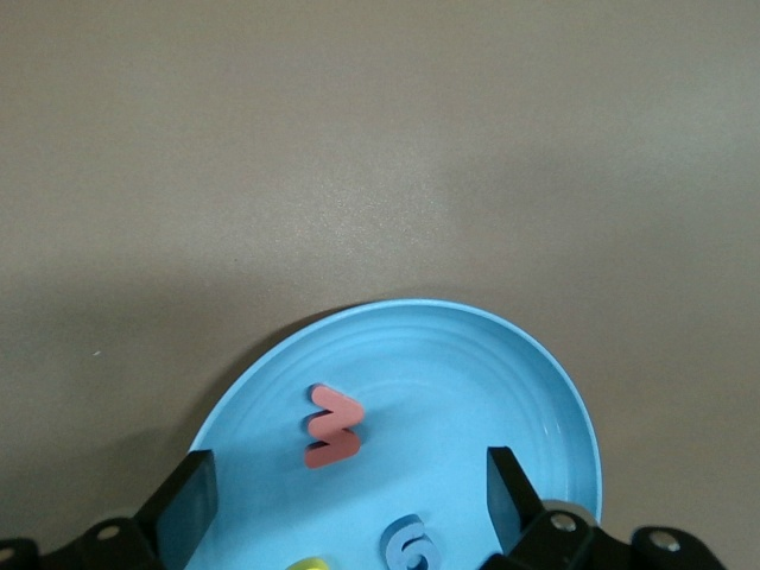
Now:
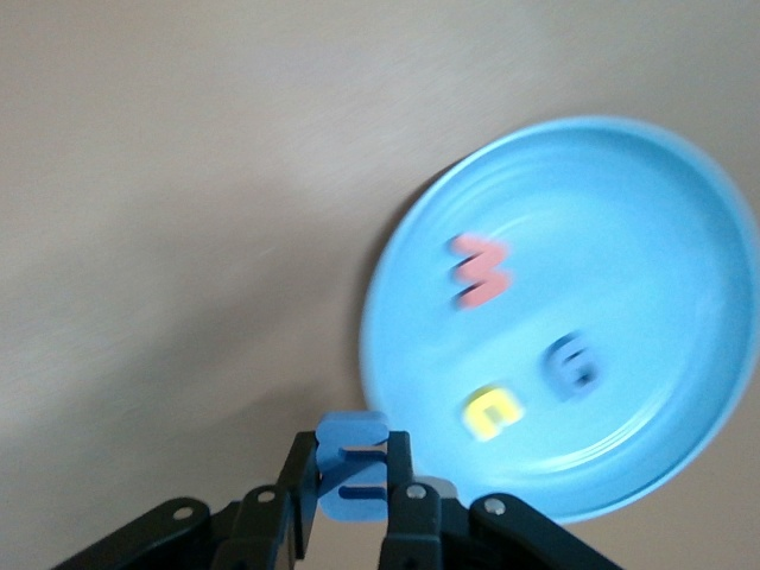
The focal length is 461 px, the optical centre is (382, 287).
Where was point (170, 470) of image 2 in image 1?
out of view
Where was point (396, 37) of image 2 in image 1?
[305, 176]
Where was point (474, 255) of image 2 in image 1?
[330, 410]
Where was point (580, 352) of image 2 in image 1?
[418, 538]
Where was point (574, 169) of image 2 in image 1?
[448, 345]
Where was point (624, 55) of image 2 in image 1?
[513, 251]
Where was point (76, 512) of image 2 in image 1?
out of view
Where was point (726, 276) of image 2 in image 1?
[573, 483]
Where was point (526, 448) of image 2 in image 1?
out of view
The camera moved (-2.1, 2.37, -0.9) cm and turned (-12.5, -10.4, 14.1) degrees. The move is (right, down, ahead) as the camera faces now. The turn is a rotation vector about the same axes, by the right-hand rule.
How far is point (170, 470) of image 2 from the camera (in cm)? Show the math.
Match in image 1: out of view, so can't triangulate
Depth ~ 22.8 cm
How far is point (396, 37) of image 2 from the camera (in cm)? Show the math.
Match in image 1: (305, 176)
Lens distortion: small
Without the rotation = (305, 176) rotated by (12.5, 10.4, -14.1) degrees = (347, 80)
Parallax in x = 347 - 396 = -49 px
Pixels from centre = 347 - 382 = -35 px
Depth = (focal length * move right - pixels from centre * move ahead) / parallax = (461 * (-2.1) - (-35) * (-0.9)) / (-49) = (-968.1 - 31.5) / (-49) = -999.6 / (-49) = 20.4 cm
